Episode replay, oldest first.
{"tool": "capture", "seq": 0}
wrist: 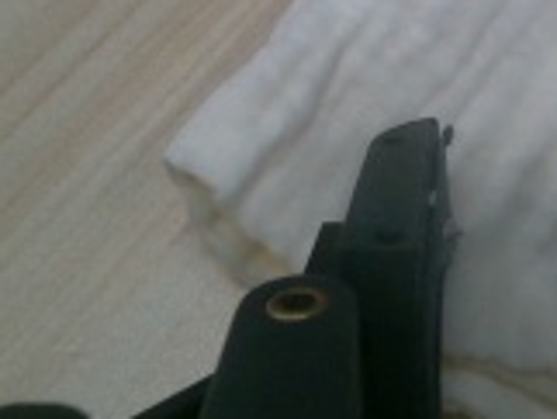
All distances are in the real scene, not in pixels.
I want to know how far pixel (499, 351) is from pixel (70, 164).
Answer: Roughly 7.1 cm
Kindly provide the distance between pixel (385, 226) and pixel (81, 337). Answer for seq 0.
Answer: Roughly 5.6 cm
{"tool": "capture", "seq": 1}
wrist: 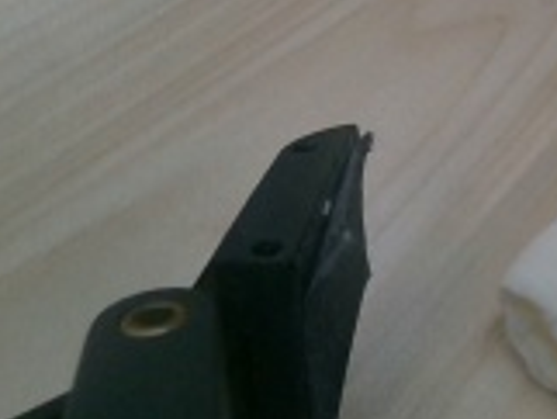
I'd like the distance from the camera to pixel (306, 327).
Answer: Roughly 7.6 cm
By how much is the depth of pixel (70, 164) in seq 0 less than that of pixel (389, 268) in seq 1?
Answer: 2.5 cm
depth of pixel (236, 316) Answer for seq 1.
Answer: Roughly 7.7 cm
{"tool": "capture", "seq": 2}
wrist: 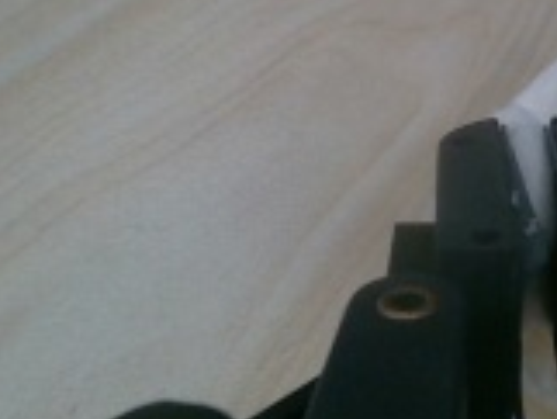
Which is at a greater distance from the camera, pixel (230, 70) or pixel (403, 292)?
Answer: Pixel (230, 70)
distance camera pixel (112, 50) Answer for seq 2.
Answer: Roughly 15.6 cm
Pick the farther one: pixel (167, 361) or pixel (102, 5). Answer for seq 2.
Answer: Pixel (102, 5)
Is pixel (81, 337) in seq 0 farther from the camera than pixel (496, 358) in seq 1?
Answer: No
